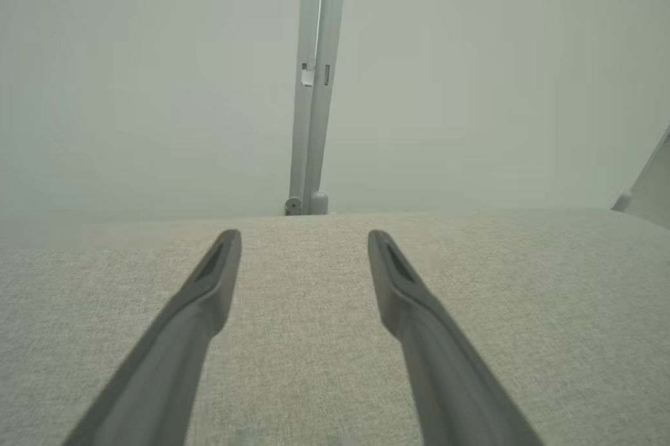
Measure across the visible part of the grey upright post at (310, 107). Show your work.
Actual size ~ 7.0 cm
Endpoints: (294, 106), (329, 109)
Size in the image = sqrt((329 - 294)**2 + (109 - 106)**2) = 35 px
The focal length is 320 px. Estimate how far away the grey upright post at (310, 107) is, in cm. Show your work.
Distance from the camera = focal length * actual size / size in the image = 320 * 7.0 / 35 = 64.0 cm
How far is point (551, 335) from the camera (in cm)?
22.8
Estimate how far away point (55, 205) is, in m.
0.592
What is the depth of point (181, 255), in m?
0.285
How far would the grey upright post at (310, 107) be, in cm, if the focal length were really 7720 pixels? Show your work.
Distance from the camera = focal length * actual size / size in the image = 7720 * 7.0 / 35 = 1544.0 cm
